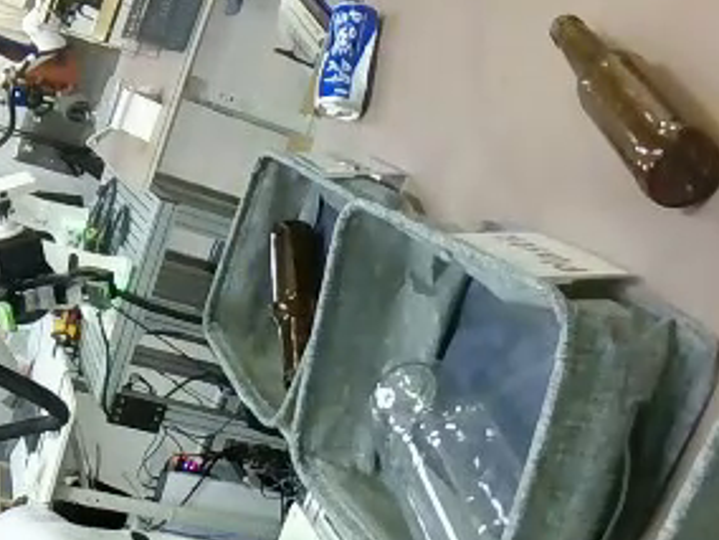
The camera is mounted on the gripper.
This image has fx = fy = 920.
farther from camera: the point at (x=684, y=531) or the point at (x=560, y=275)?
point at (x=560, y=275)
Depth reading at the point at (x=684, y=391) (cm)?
48.9
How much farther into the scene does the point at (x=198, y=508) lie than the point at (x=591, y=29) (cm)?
170.1
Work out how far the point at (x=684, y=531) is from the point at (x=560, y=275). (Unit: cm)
19.7
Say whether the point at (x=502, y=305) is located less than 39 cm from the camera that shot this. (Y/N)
N
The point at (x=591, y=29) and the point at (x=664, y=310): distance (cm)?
25.3
